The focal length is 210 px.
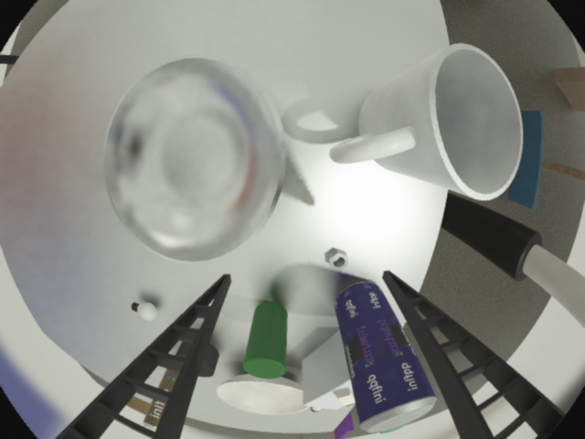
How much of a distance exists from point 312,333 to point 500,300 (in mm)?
2197

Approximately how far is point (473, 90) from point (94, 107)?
339 mm

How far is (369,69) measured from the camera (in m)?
0.132

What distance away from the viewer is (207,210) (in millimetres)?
165

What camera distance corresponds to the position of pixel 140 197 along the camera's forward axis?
15.0 cm

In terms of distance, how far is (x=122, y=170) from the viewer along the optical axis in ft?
0.446

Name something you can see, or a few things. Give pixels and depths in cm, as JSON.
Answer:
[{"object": "USB stick", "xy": [345, 397], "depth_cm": 14.9}, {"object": "nut", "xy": [339, 263], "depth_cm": 18.3}, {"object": "mug", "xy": [460, 119], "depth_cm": 10.6}, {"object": "cylinder", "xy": [267, 342], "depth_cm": 15.1}, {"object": "bowl", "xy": [262, 394], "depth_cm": 27.3}, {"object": "box", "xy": [325, 374], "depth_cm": 18.3}]

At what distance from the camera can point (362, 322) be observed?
0.144 meters

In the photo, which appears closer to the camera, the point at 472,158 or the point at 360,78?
the point at 472,158

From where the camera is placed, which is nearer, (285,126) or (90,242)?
(285,126)

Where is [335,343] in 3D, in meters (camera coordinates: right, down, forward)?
(0.049, 0.140, 0.205)

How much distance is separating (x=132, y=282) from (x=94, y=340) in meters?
0.348

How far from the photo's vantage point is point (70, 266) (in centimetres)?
20.2

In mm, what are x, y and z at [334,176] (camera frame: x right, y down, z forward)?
(33, -34, 162)

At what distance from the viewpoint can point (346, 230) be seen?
6.94 inches

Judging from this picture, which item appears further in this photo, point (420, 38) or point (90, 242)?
point (90, 242)

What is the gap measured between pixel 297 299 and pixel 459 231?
37.0 centimetres

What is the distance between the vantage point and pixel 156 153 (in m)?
0.150
